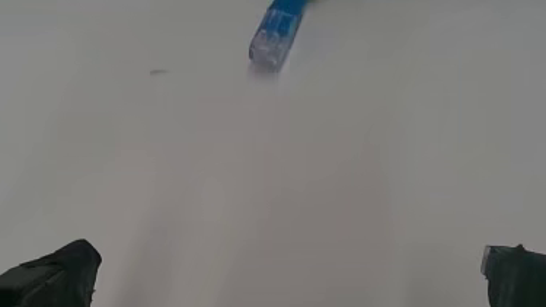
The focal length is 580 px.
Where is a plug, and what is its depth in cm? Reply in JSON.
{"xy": [274, 31], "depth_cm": 20.2}
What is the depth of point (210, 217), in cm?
17.3
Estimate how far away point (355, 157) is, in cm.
17.9
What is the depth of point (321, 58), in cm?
20.5
